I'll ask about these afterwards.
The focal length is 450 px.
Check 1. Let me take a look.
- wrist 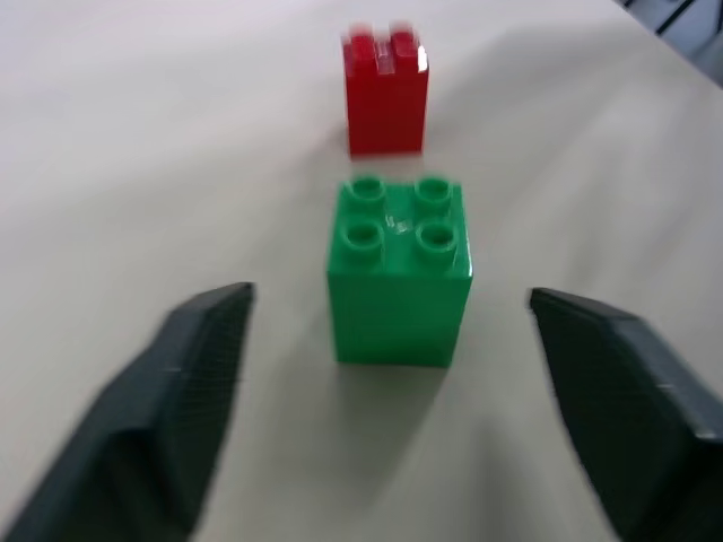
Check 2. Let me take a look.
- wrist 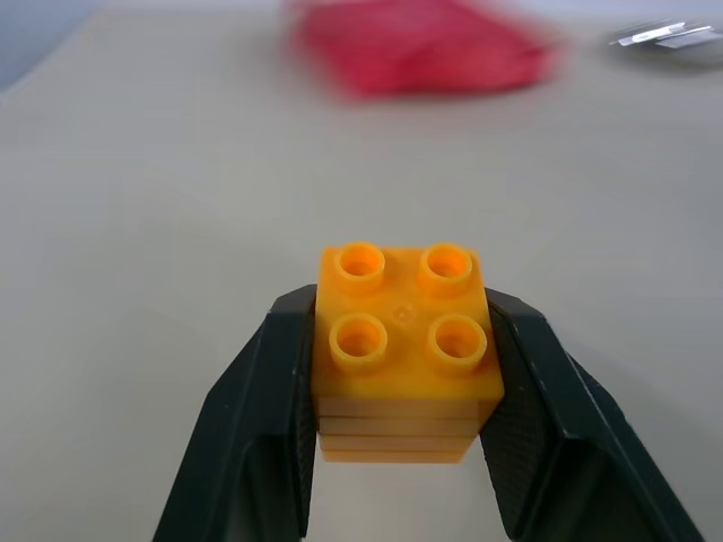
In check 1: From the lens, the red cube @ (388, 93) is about 170 mm away.
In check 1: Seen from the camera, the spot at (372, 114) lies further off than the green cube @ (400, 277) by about 82 mm.
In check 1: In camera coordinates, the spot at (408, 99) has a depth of 173 mm.
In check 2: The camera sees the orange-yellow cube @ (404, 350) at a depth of 77 mm.
